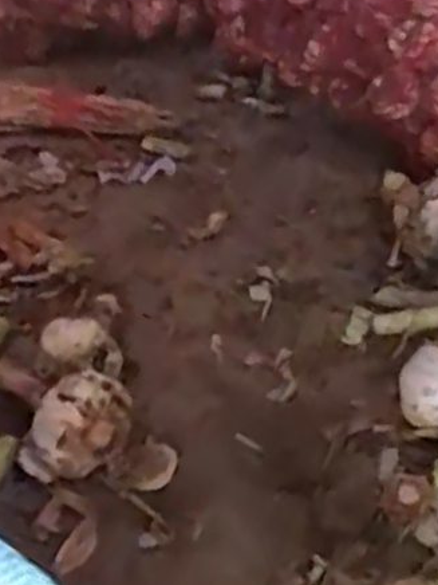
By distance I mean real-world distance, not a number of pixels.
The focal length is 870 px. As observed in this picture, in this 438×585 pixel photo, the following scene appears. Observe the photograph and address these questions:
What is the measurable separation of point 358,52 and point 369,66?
0.55 inches

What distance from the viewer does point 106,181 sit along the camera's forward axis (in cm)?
73.9

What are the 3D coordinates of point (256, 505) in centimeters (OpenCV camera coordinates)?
(2.1, 11.3, 48.5)

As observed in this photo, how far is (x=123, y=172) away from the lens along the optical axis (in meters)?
0.74

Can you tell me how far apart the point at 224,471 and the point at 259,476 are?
20 millimetres

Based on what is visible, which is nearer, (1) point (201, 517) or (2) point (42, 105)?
(1) point (201, 517)

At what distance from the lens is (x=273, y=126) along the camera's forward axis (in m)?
0.80

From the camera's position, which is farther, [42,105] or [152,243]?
[42,105]

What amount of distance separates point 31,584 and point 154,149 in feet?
1.86

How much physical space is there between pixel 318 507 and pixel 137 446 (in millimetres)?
112

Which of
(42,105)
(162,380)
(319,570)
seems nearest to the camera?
(319,570)

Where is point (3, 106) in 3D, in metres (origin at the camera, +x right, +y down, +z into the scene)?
(-0.193, -0.167, 0.788)

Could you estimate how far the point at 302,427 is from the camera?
522 millimetres

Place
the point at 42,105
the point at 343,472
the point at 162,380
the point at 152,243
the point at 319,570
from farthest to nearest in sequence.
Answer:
the point at 42,105
the point at 152,243
the point at 162,380
the point at 343,472
the point at 319,570

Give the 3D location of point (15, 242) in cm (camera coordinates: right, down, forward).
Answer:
(-15.6, -4.0, 68.5)

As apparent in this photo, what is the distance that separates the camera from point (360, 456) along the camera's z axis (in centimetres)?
49.5

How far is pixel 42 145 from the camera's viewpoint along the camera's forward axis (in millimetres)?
781

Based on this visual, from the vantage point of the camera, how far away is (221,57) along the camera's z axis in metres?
0.83

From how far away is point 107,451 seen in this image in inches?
19.62

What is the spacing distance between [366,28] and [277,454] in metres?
0.33

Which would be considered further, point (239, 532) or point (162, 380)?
point (162, 380)

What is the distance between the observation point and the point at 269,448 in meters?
0.51

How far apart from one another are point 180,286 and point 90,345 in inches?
4.72
